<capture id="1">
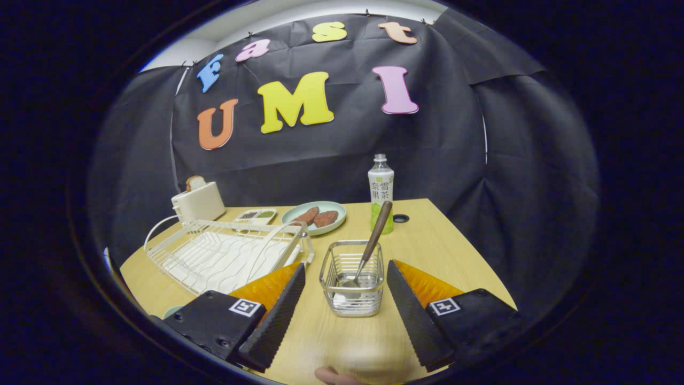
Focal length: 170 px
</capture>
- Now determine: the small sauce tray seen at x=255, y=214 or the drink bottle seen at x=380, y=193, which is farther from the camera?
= small sauce tray
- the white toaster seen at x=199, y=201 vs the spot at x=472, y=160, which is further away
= spot at x=472, y=160
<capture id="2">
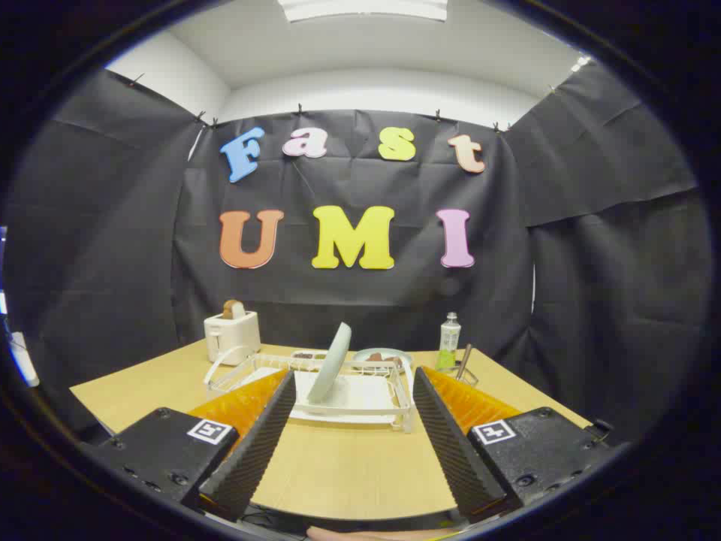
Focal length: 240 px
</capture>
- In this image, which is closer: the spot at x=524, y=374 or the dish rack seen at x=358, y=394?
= dish rack seen at x=358, y=394
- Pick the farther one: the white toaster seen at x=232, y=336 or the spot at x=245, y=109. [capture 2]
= spot at x=245, y=109
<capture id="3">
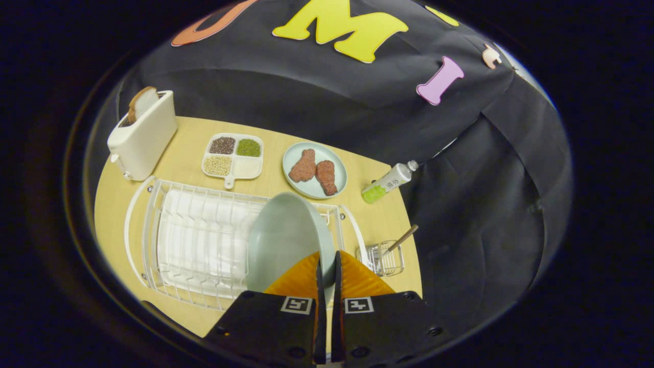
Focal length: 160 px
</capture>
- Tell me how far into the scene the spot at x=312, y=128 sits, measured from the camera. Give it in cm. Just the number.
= 63.8
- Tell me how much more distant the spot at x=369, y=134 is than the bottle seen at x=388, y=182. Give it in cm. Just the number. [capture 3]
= 24.5
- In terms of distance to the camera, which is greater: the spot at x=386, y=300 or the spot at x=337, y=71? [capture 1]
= spot at x=337, y=71
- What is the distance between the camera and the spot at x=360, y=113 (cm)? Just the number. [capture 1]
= 63.2
